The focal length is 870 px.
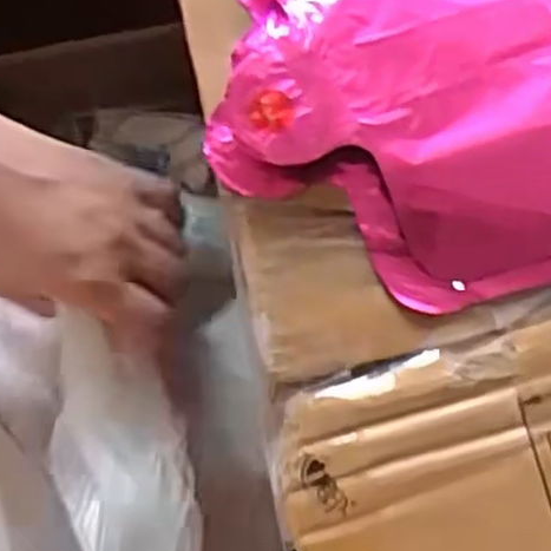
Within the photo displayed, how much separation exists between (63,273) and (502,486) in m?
0.218

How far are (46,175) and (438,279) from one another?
0.194m

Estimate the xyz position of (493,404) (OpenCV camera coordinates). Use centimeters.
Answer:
(7.1, 4.1, 27.7)

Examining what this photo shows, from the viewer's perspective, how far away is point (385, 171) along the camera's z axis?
0.289 meters

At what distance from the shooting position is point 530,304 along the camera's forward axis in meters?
0.284

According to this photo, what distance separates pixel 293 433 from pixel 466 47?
145 mm

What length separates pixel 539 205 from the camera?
28.2 cm

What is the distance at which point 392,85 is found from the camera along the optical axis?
296 mm

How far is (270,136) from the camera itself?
0.960ft

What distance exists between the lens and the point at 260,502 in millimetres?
497

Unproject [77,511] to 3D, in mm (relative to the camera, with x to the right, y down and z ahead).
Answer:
(-87, 106, 421)

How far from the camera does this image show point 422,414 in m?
0.280

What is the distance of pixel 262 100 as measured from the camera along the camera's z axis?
0.296m

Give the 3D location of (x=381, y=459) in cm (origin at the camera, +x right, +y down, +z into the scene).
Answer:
(3.5, 5.8, 27.9)

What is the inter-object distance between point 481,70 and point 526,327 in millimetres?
91

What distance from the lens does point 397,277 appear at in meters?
0.290
